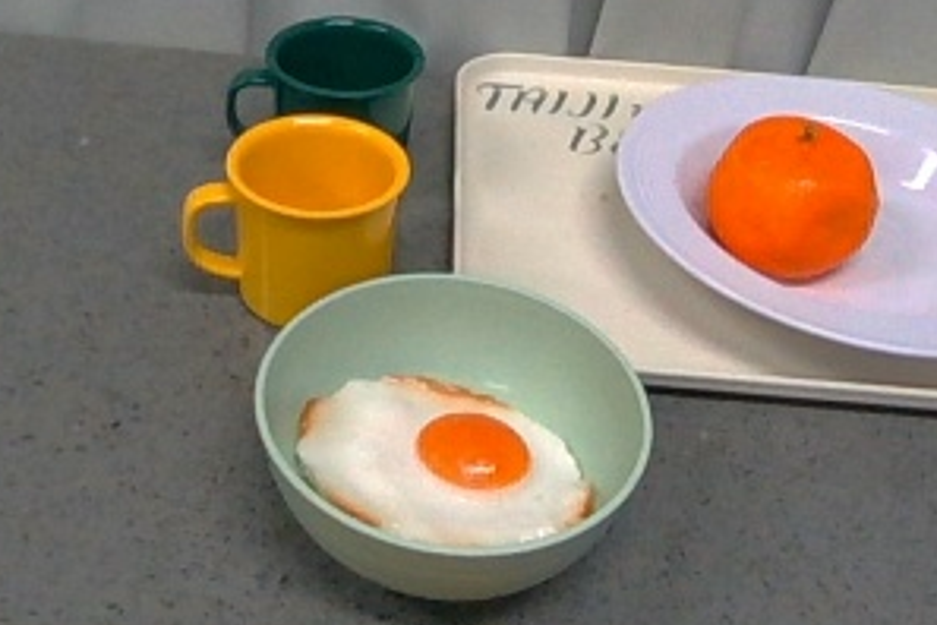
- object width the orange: 0.072m
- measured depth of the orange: 0.552m
